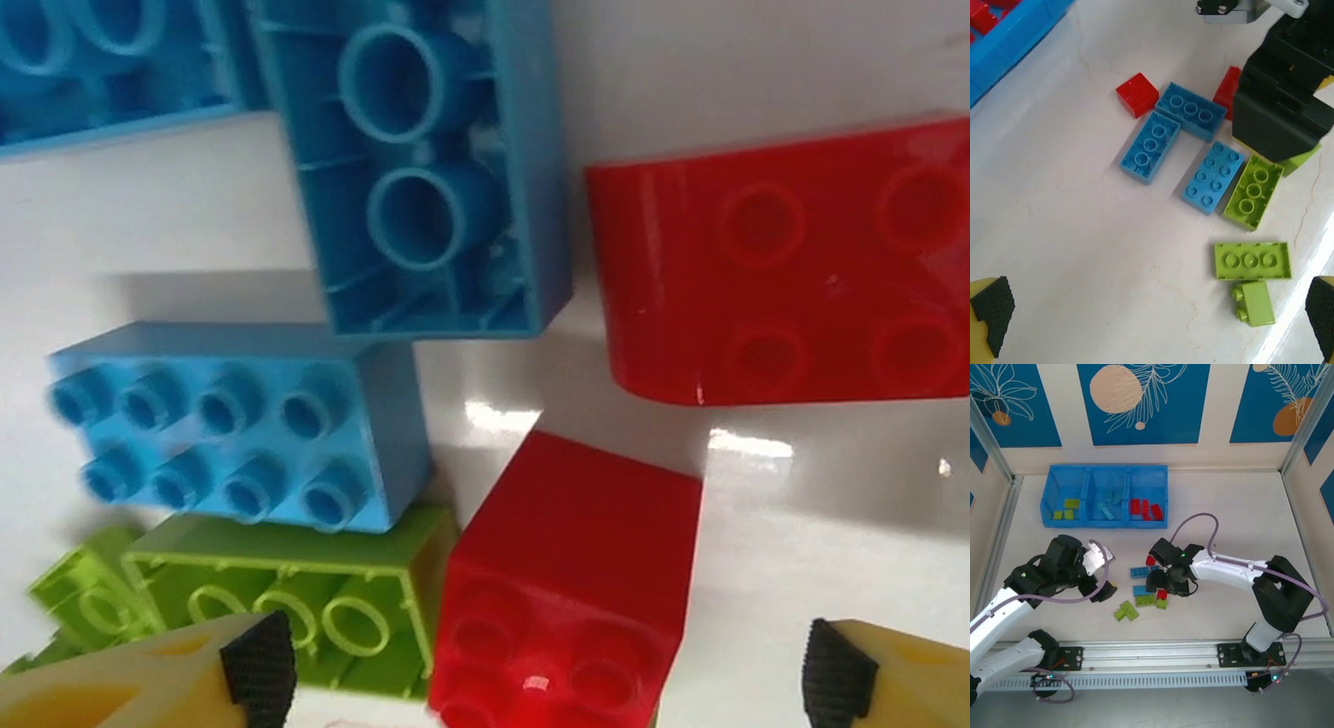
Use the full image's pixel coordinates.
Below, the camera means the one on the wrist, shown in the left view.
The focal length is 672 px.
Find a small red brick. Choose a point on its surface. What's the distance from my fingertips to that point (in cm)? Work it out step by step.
Where the fingertips would meet: pixel (550, 649), depth: about 9.4 cm
Small red brick: pixel (570, 598), depth: about 8.5 cm
Ahead = object depth - fingertip depth = 8.5 - 9.4 = -0.9 cm
Right of the fingertips: about 0.2 cm
Down from the fingertips: about -1.0 cm
Straight-line distance = sqrt(ahead^2 + right^2 + down^2) = sqrt((-0.9)^2 + 0.2^2 + (-1.0)^2) = 1.4 cm
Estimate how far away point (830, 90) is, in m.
0.085
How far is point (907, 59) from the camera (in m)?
0.082
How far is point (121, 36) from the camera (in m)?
0.087
